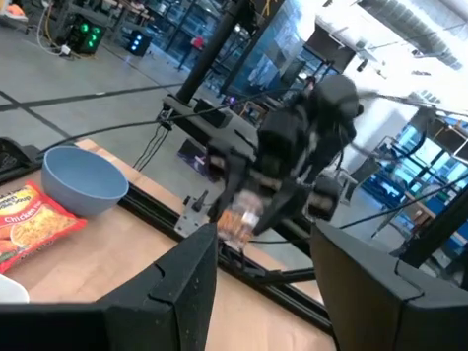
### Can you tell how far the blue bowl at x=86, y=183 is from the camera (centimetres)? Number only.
60.6

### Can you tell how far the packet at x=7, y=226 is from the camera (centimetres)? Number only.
41.9

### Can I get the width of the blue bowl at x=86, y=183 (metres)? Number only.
0.143

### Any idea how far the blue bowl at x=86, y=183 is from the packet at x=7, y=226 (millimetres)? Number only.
195

